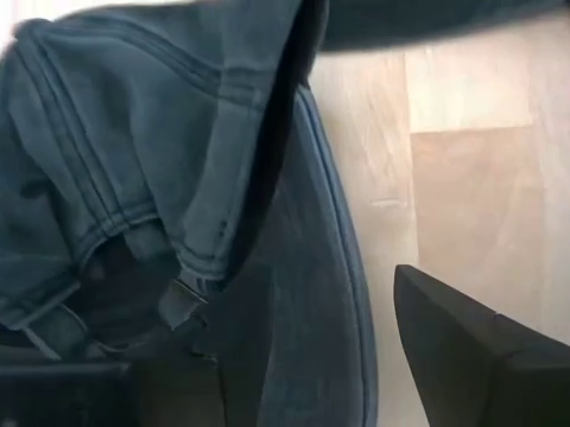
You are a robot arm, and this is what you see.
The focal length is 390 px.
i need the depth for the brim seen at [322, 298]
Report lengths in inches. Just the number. 4.9
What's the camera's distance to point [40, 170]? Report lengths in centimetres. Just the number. 15.9
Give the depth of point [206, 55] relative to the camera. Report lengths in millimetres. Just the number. 142
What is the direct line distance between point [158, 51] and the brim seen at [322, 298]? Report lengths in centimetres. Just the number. 11.2
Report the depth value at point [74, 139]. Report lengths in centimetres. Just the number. 15.6
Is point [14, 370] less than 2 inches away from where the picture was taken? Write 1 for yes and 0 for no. 1
